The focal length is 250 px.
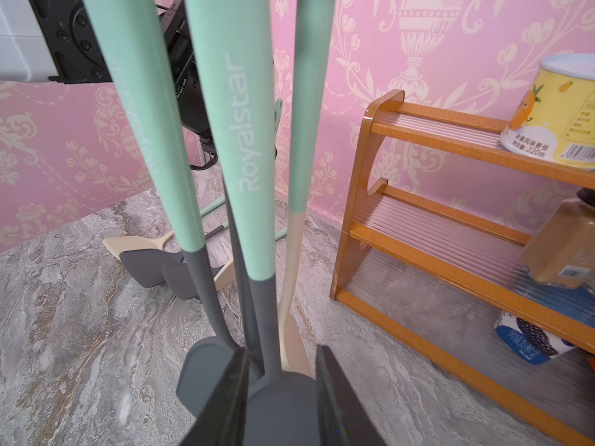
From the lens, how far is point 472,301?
46.7 cm

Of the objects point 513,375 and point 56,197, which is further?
point 56,197

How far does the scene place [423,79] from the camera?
15.75 inches

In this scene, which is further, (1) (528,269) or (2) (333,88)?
(2) (333,88)

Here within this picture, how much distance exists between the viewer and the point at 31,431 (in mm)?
284

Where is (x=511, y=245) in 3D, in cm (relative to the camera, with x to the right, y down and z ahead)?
(28.3, 2.7, 35.4)

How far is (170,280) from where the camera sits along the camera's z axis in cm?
41.2

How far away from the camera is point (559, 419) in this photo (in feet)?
1.120

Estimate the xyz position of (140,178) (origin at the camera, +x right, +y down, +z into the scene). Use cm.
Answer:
(-47.4, -12.4, 71.8)

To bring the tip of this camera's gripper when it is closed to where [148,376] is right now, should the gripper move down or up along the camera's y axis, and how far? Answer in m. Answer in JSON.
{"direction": "down", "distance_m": 0.151}

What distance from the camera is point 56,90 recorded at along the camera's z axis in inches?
19.74

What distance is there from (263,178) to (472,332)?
0.477 m

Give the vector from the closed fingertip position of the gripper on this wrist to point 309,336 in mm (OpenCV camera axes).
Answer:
(25, 117, 304)

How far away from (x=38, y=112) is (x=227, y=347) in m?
0.661

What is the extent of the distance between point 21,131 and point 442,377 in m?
0.880

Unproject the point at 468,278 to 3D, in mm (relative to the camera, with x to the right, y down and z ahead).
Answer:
(193, 59, 299)

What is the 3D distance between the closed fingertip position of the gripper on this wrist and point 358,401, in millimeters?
35

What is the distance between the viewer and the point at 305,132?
0.340ft

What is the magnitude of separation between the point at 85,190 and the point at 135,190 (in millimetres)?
126

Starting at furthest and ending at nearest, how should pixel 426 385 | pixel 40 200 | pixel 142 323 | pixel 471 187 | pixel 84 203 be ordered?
pixel 84 203, pixel 40 200, pixel 471 187, pixel 142 323, pixel 426 385

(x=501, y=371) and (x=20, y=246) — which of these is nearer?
(x=501, y=371)

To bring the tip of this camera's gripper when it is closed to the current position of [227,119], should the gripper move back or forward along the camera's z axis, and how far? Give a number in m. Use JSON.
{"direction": "back", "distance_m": 0.032}

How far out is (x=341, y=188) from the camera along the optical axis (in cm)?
59.1

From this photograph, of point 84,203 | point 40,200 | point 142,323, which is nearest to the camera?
point 142,323

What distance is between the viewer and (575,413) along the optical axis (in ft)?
1.141

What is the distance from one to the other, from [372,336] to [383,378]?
5.8 centimetres

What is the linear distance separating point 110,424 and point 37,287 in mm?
303
